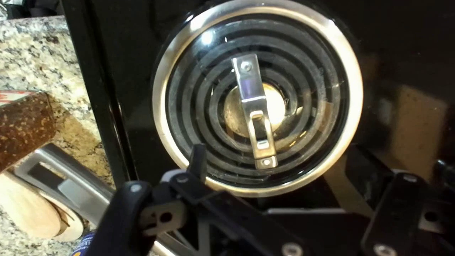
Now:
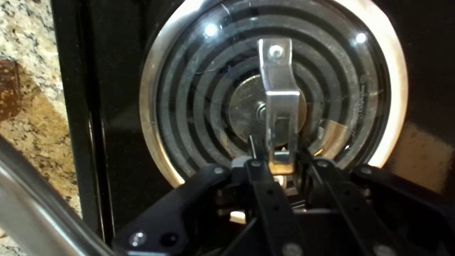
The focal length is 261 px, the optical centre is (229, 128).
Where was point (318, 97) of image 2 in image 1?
[292, 94]
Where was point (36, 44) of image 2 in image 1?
[60, 76]
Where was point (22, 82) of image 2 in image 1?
[54, 109]
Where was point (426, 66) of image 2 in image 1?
[376, 56]
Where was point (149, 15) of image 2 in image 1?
[151, 48]
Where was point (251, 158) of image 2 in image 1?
moved
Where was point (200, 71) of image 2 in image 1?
[197, 86]
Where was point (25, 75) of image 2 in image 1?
[55, 102]
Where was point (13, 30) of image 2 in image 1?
[40, 68]
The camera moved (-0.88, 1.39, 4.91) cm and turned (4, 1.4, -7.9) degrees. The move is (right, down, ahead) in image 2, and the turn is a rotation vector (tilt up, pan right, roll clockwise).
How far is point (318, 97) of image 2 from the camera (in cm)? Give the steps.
Match in image 1: (292, 94)
Lens distortion: small
Without the rotation = (292, 94) rotated by (-4, -1.4, 7.9) degrees = (288, 121)
Disparity in x = 288 - 318 = -30 px
Pixels from centre = 288 - 229 = 59 px
Depth = (focal length × move right - pixels from centre × move ahead) / disparity = (261 × (-0.88) - 59 × 4.91) / (-30) = (-229.68 - 289.69) / (-30) = -519.37 / (-30) = 17.3 cm
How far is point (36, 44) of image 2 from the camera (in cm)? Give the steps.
Match in image 1: (60, 76)
Lens distortion: small
Without the rotation = (60, 76) rotated by (-4, -1.4, 7.9) degrees = (61, 71)
Disparity in y = 71 - 44 = 27 px
Pixels from centre = 71 - 128 = -57 px
Depth = (focal length × move down - pixels from centre × move ahead) / disparity = (261 × 1.39 - (-57) × 4.91) / 27 = (362.79 - (-279.87)) / 27 = 642.66 / 27 = 23.8 cm
